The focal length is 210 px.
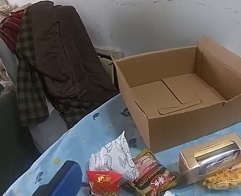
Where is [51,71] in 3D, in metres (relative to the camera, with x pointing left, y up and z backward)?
(0.298, 0.111, -0.852)

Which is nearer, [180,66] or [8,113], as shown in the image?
[180,66]

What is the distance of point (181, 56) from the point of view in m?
0.547

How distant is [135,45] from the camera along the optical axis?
999mm

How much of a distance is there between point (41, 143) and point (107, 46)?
2.068ft

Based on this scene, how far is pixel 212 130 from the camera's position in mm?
382

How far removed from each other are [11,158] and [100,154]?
0.885 m

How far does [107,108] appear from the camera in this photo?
0.492 meters

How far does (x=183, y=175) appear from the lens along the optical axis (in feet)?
0.908

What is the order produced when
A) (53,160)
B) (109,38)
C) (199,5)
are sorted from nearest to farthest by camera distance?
(53,160) → (199,5) → (109,38)

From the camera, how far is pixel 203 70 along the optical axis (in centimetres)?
53.3

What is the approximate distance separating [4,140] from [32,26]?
0.569m

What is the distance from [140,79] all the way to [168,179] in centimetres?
31.6

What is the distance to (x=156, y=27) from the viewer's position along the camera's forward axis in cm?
86.1

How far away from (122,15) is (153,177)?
849 mm

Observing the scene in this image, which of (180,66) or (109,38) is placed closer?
(180,66)

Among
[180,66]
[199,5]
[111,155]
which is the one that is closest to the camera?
[111,155]

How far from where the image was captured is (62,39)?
0.900 m

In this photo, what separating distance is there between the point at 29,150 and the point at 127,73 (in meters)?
0.791

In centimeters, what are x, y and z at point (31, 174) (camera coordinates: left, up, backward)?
(17.1, -13.6, -34.1)

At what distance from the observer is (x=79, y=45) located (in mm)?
995

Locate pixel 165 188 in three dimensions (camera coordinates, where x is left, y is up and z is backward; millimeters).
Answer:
(-62, -135, -283)

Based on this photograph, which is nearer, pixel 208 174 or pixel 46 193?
pixel 46 193
